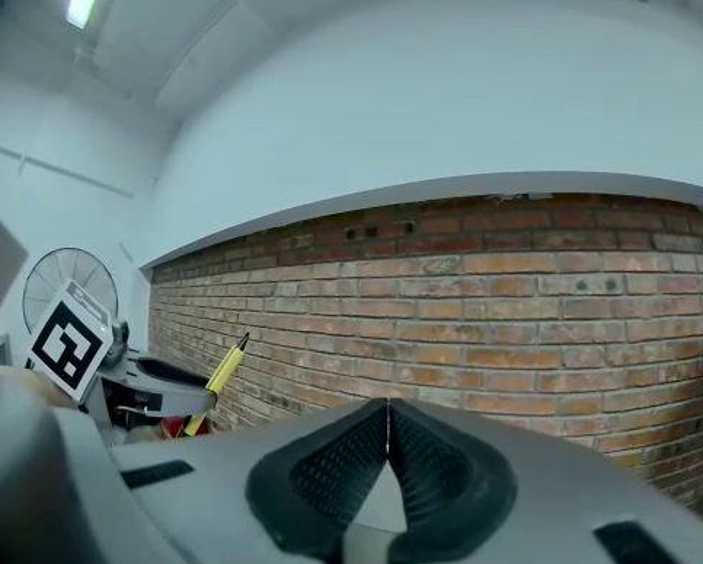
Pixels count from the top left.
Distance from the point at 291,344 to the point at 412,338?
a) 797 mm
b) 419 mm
b
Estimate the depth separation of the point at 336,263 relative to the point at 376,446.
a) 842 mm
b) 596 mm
b
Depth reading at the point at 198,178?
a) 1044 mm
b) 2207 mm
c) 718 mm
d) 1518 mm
a
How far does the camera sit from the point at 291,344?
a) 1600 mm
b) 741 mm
b
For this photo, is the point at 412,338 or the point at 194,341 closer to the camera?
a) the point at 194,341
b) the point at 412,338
b
